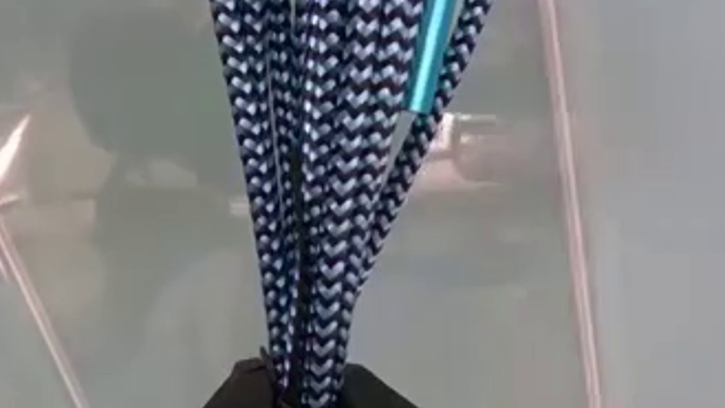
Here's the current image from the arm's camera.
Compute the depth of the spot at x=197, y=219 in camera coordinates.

Roughly 14.5 cm.

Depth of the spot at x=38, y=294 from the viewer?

Roughly 14.8 cm.

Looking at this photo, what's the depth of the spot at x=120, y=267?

Roughly 14.8 cm.

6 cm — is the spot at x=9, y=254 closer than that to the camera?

No.

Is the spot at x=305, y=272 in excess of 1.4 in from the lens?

Yes.

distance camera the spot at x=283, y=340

Roughly 9.2 cm.

